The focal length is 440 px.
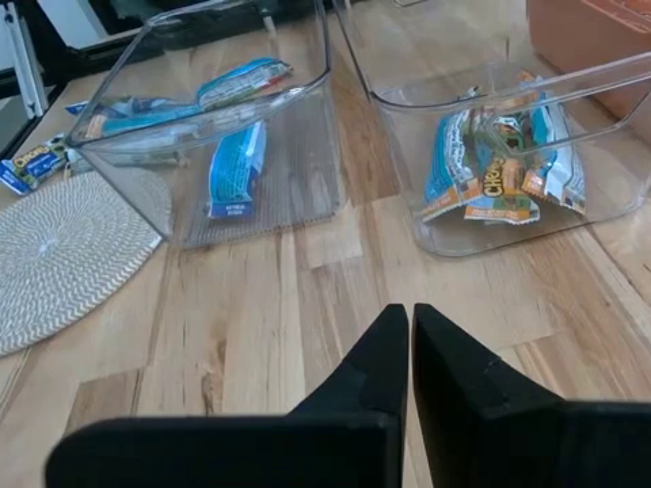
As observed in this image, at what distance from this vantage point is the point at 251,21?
2.174 feet

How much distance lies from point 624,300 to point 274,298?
0.190m

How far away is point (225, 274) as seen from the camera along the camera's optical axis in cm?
29.6

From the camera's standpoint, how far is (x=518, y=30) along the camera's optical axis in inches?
17.74

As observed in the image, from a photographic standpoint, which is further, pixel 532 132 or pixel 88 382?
pixel 88 382

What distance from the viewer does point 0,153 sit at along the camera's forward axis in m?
0.541

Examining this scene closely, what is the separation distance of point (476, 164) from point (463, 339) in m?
0.159

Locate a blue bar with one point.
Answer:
[233,168]

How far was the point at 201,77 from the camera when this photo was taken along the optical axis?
0.562m

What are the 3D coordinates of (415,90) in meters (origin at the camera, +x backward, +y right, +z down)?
(-0.412, 0.086, -0.146)

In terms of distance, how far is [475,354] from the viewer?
2.89 inches

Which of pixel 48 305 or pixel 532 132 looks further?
pixel 48 305

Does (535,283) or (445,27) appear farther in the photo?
(445,27)

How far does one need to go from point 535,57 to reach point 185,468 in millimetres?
462

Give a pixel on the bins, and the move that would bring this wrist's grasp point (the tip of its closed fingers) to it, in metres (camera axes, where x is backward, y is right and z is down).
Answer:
(510, 183), offset (-0.124, 0.082, -0.052)

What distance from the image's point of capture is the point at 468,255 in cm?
25.4

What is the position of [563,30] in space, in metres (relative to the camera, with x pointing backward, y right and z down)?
(-0.338, 0.191, -0.172)

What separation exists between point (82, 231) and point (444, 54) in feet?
1.252

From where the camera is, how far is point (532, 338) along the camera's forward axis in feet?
0.681
